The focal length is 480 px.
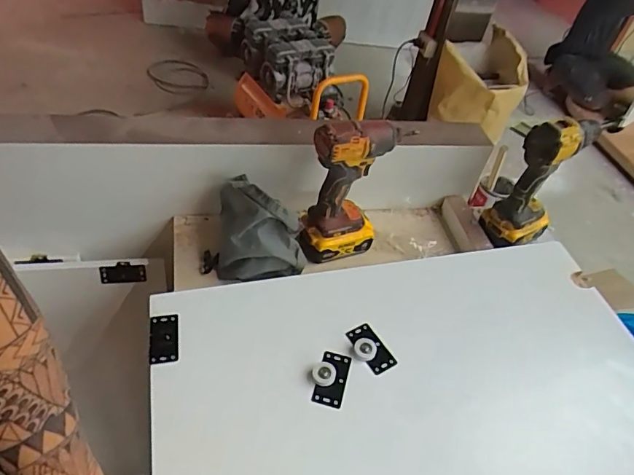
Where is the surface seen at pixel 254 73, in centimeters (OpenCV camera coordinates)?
(-27.6, -72.4, 214.0)

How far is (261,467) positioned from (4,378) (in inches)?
12.10

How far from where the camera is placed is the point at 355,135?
2.181 feet

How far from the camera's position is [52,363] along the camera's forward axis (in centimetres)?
38.4

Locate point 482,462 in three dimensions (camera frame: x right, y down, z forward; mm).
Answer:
(196, 266, 572)

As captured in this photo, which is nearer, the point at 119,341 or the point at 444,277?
the point at 444,277

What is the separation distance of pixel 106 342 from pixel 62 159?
1.146ft

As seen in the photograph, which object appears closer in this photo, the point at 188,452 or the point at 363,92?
the point at 188,452

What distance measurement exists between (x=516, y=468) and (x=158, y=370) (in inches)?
17.81

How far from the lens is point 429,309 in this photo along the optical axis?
72.0 cm

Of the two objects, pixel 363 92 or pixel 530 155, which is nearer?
pixel 530 155

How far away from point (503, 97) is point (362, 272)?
1.689m

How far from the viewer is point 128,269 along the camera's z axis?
84.9cm

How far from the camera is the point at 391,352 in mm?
659

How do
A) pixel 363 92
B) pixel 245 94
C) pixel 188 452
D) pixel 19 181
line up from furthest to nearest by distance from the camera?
pixel 245 94, pixel 363 92, pixel 19 181, pixel 188 452

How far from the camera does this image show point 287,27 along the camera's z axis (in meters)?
2.062

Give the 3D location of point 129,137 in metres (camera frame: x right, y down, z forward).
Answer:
(-0.284, -0.152, 0.733)

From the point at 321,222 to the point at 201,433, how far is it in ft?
1.154

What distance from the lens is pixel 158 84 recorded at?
2706mm

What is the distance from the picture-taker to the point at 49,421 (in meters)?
0.380

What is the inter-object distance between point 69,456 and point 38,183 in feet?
1.602

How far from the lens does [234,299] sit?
0.702 metres

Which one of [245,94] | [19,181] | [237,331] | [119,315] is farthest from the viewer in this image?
[245,94]
